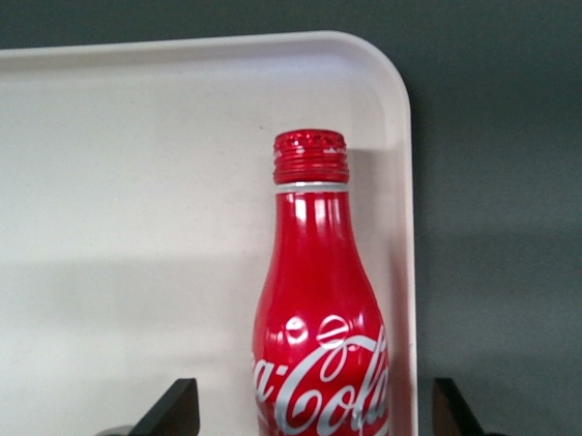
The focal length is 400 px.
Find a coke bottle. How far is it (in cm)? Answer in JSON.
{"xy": [317, 351], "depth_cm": 13.4}
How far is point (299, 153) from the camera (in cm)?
13.9
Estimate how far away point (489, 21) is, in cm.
17.5
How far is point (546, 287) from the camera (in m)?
0.183
